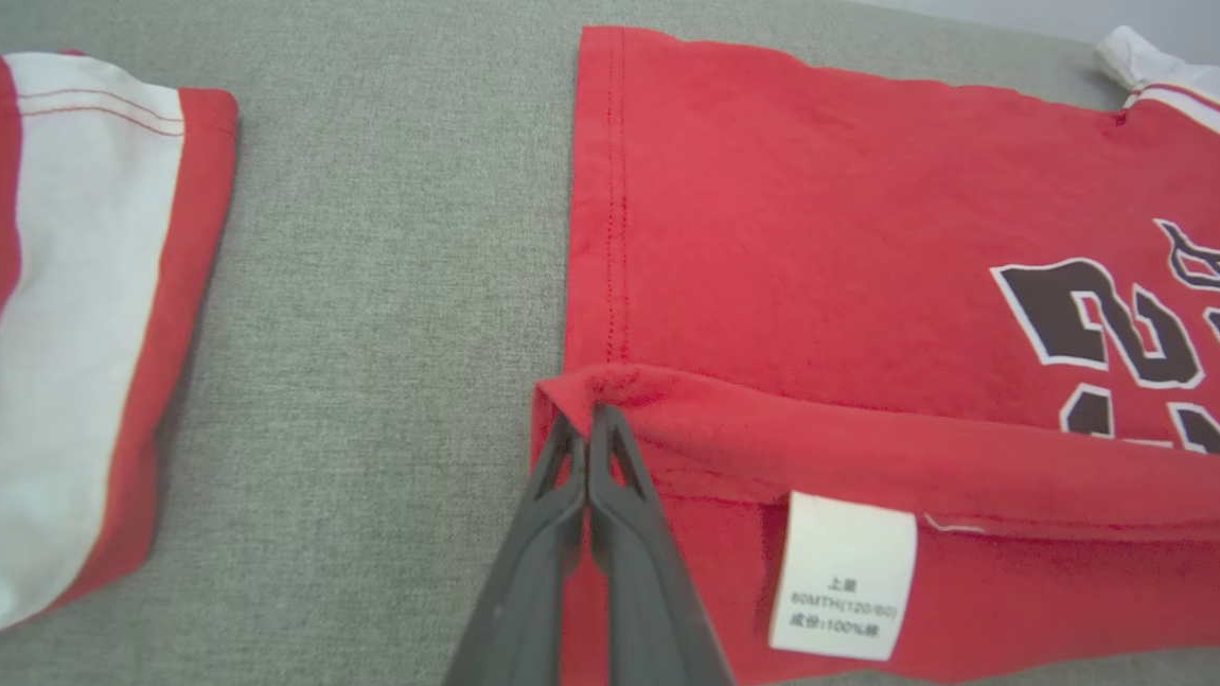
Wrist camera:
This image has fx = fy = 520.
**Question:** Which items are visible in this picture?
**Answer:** Red garment, white label, red and white fabric, gripper jaws, grey cloth surface

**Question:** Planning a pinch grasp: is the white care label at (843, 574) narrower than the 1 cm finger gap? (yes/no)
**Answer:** no

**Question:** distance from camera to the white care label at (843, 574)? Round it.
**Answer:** 10 cm

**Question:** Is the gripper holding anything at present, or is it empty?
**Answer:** The gripper is closed on the edge of the red fabric.

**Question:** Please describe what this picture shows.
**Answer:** A gripper pinches the hem of a red garment with black-and-white lettering, exposing a white label, while a red and white fabric item lies to the left on a grey surface.

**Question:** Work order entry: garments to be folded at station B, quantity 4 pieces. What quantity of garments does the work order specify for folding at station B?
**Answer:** The work order specifies 4 pieces.

